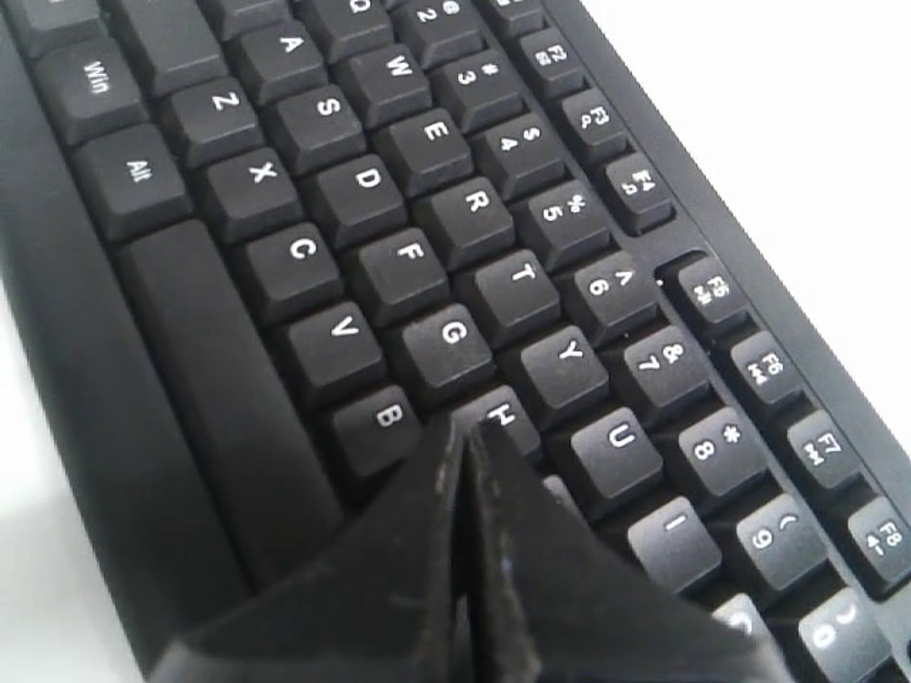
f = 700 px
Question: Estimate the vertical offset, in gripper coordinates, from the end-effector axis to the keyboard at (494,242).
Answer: up: 1.4 inches

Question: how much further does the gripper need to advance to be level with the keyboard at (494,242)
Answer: 1.7 inches

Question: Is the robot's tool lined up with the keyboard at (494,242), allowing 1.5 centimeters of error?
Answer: no

